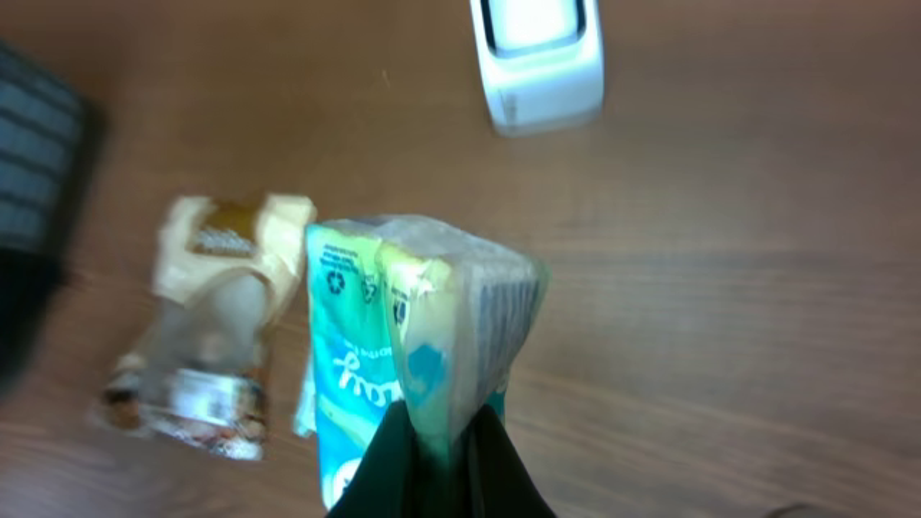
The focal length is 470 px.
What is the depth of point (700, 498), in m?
0.303
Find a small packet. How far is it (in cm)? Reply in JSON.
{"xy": [183, 393], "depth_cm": 37.8}
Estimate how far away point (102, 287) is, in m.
0.478
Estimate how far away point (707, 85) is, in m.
0.359
